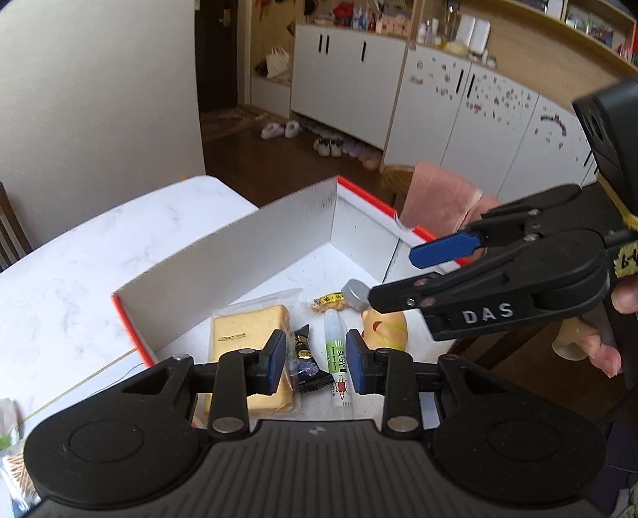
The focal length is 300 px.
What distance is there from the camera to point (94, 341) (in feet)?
0.913

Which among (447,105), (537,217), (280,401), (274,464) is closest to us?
(274,464)

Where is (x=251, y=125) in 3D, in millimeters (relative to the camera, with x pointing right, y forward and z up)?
(-586, 2457, 1275)

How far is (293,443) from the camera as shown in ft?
0.172

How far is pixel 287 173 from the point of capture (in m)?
1.958

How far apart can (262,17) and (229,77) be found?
0.717m

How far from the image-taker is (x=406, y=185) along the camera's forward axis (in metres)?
0.573

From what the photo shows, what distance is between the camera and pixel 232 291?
33.1 centimetres

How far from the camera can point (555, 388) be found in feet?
3.259

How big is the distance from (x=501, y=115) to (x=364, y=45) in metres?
0.986

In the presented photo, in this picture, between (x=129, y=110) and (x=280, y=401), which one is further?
(x=129, y=110)

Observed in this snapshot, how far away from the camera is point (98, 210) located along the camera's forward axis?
981 millimetres

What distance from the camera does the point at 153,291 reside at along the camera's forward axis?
9.59 inches

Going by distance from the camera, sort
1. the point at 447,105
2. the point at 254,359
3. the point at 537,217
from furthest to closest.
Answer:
the point at 447,105, the point at 537,217, the point at 254,359

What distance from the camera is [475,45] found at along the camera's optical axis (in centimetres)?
126.0

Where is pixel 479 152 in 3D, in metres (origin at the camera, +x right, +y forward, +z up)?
(0.928, 1.424, 0.648)

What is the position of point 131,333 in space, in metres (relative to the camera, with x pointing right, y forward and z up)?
(-0.138, 0.189, -0.051)

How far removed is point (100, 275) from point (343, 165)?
1.977m

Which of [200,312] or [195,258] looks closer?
[195,258]

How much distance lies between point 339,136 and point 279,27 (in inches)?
49.10

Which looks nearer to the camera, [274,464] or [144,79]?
[274,464]

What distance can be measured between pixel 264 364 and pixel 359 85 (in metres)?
2.112

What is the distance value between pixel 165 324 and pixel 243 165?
1.915 m
